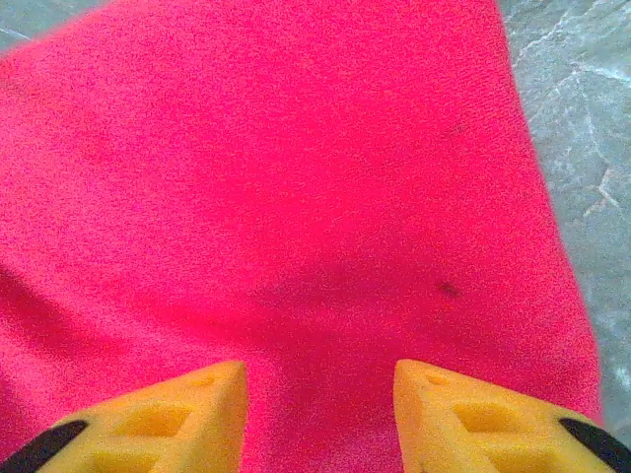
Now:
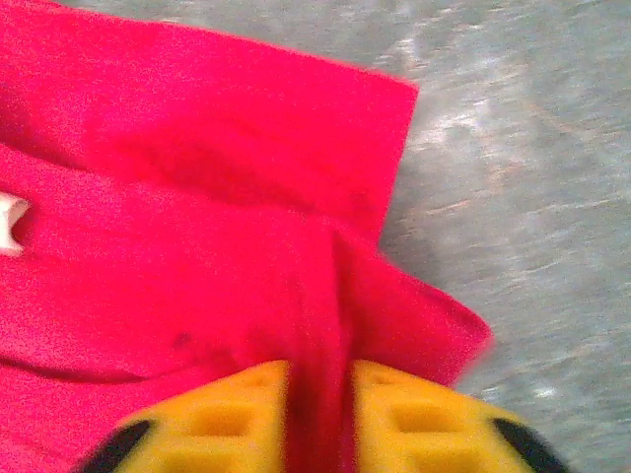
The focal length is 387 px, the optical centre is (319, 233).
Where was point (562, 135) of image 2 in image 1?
out of view
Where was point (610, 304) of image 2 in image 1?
out of view
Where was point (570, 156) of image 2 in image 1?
out of view
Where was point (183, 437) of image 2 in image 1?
on the gripper
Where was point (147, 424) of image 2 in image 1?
on the gripper
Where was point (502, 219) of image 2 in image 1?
out of view
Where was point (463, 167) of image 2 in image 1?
out of view
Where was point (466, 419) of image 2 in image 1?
on the gripper
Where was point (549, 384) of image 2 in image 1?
out of view
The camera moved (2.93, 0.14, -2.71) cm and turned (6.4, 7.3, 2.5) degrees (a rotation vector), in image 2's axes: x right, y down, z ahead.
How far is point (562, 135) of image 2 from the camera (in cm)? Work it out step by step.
Same point in image 1: out of view, so can't triangulate
Depth ≈ 12.6 cm
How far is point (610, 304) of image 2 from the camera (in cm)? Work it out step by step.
Same point in image 1: out of view, so can't triangulate
Depth ≈ 13.0 cm
